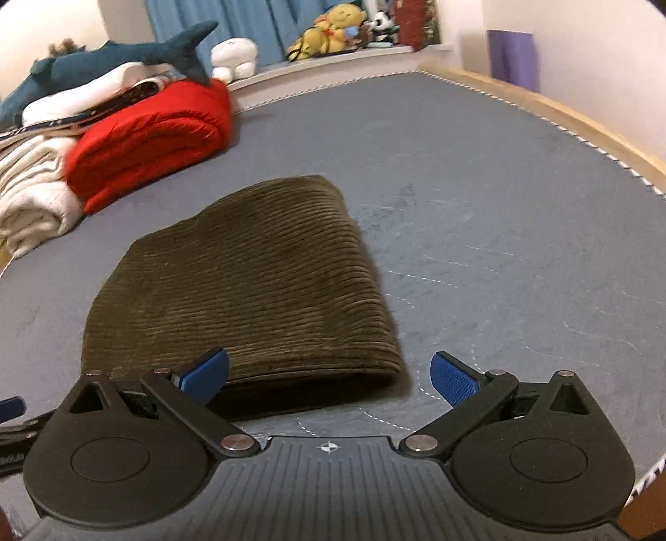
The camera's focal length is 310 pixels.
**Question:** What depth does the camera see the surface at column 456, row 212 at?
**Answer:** 15.7 inches

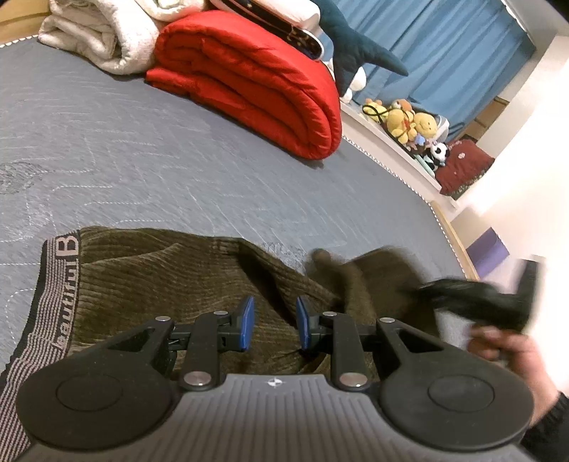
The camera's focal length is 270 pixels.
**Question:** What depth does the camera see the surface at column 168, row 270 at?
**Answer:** 10.0 inches

